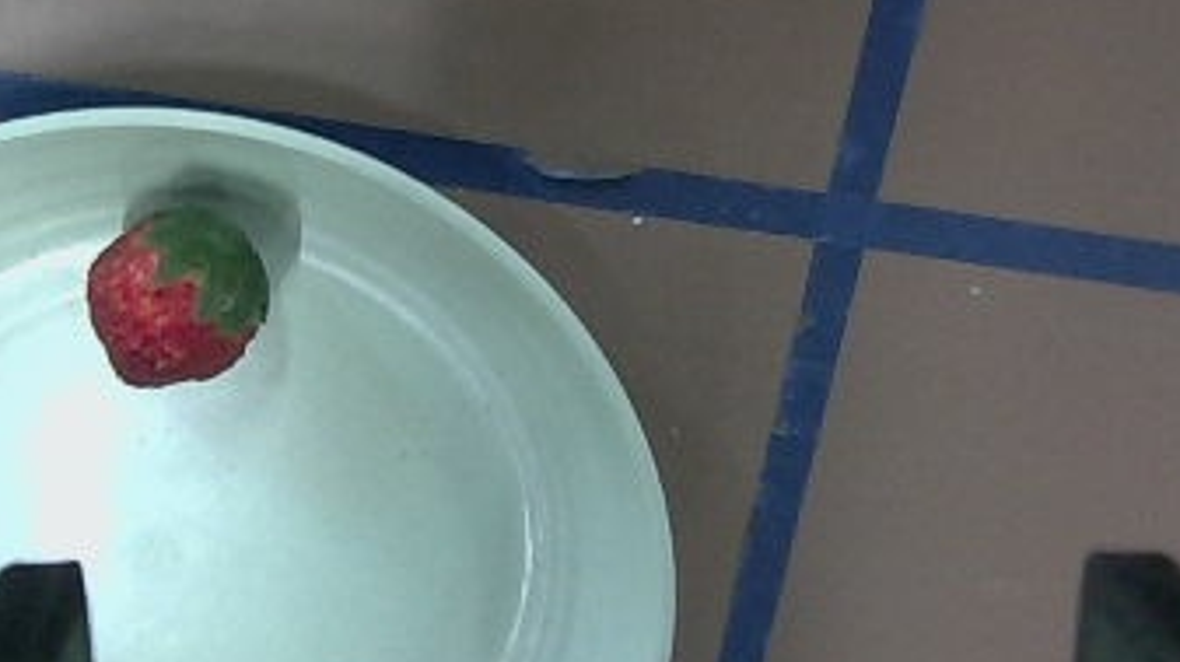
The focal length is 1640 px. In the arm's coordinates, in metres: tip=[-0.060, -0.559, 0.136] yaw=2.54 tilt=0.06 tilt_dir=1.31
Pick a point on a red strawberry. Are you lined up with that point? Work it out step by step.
Red strawberry: at (180, 288)
Spot straight below the gripper: (523, 181)
Gap right in the image ≈ -0.061 m
Gap up in the image ≈ -0.010 m
Image right, in the arm's axes = (cos(yaw), sin(yaw)) = (cos(2.54), sin(2.54)) = (-0.824, 0.566)
Image up, in the arm's axes = (-sin(yaw), cos(yaw)) = (-0.566, -0.824)
Move = gap right · image right + gap up · image up = -0.061 · (-0.824, 0.566) + (-0.010) · (-0.566, -0.824) = (0.056, -0.026) m
Goal = tip + move = (-0.060, -0.559) + (0.056, -0.026) = (-0.004, -0.585) m
Length of the move = √(0.056² + (-0.026)²) = 0.062 m
Lined up (within 0.02 m)? 0.062 ≥ 0.02, so no
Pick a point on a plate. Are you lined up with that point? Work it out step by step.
Plate: at (376, 551)
Spot straight below the gripper: (523, 181)
Gap right in the image ≈ -0.030 m
Gap up in the image ≈ -0.075 m
Image right, in the arm's axes = (cos(yaw), sin(yaw)) = (cos(2.54), sin(2.54)) = (-0.824, 0.566)
Image up, in the arm's axes = (-sin(yaw), cos(yaw)) = (-0.566, -0.824)
Move = gap right · image right + gap up · image up = -0.030 · (-0.824, 0.566) + (-0.075) · (-0.566, -0.824) = (0.067, 0.045) m
Goal = tip + move = (-0.060, -0.559) + (0.067, 0.045) = (0.007, -0.514) m
Length of the move = √(0.067² + 0.045²) = 0.081 m
Lined up (within 0.02 m)? 0.081 ≥ 0.02, so no
